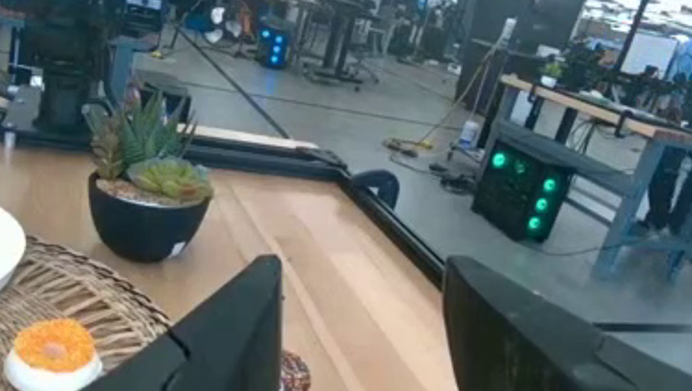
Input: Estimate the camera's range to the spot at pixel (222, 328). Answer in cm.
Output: The camera is 7.5 cm from the spot at pixel (222, 328).
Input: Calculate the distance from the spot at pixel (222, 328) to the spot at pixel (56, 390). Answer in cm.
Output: roughly 27.6 cm
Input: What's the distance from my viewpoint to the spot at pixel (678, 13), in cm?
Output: It's roughly 378.5 cm from the lens.
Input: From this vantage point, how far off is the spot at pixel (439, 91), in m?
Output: 5.159 m or so.
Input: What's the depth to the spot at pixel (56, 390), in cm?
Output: Maybe 30.1 cm.
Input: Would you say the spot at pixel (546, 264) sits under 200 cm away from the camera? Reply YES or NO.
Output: NO
